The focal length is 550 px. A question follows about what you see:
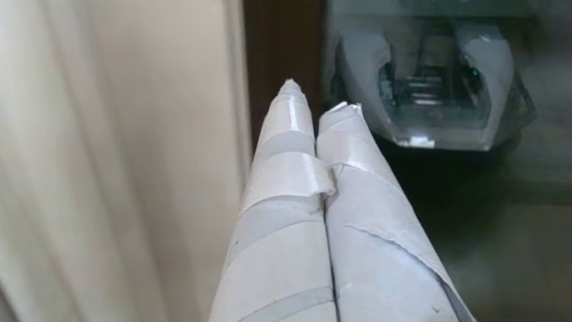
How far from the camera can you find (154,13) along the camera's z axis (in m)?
0.571

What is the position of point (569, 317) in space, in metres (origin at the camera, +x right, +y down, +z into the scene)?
(0.625, 0.346, 1.212)

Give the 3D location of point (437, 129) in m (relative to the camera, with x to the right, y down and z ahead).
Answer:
(0.241, -0.049, 0.876)

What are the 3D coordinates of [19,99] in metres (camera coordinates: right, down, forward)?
(-0.244, -0.056, 0.489)

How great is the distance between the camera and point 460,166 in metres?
0.930

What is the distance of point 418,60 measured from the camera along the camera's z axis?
31.04 inches

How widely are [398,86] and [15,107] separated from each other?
541 mm

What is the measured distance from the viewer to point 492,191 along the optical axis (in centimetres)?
97.2

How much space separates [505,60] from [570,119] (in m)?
0.161

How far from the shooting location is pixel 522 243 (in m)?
1.058

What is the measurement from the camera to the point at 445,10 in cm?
73.8

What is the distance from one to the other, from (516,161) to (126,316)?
2.234ft

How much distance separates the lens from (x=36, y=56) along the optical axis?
487 mm

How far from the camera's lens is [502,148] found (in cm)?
89.9

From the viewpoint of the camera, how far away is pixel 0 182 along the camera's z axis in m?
0.510

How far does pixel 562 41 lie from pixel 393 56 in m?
0.226
